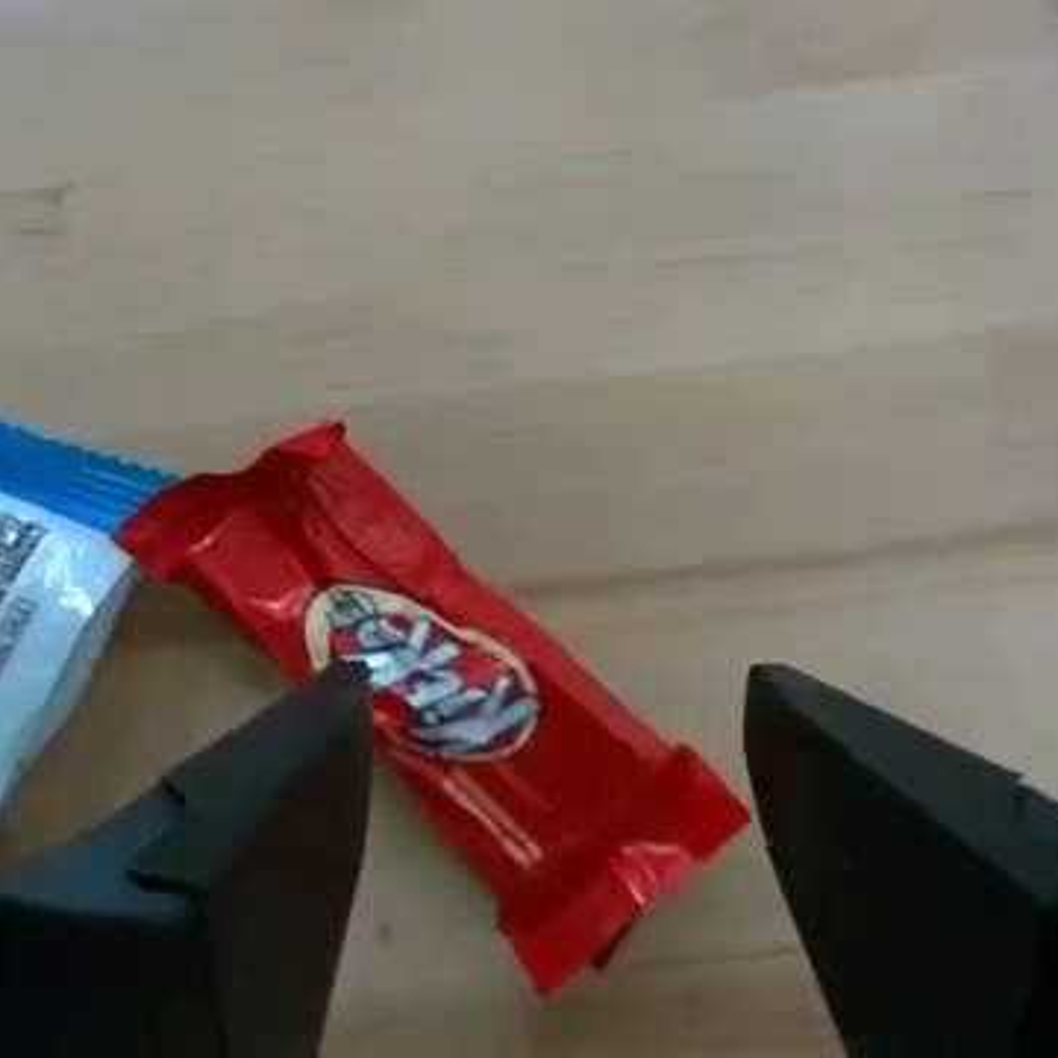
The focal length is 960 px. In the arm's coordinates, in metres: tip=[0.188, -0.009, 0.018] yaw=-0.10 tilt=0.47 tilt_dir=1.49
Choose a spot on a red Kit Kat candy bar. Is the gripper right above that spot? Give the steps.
Red Kit Kat candy bar: at (580, 809)
Where the gripper would land: (551, 695)
Gap right in the picture ≈ 0.004 m
Gap up in the picture ≈ -0.016 m
Picture right, in the arm's axes = (cos(yaw), sin(yaw)) = (cos(-0.10), sin(-0.10)) = (0.995, -0.100)
Picture up, in the arm's axes = (-sin(yaw), cos(yaw)) = (0.100, 0.995)
Move = gap right × picture right + gap up × picture up = 0.004 × (0.995, -0.100) + (-0.016) × (0.100, 0.995) = (0.002, -0.016) m
New position = tip + move = (0.188, -0.009) + (0.002, -0.016) = (0.190, -0.025) m
Distance to move = √(0.002² + (-0.016)²) = 0.016 m
Lined up (within 0.02 m)? 0.016 < 0.02, so yes
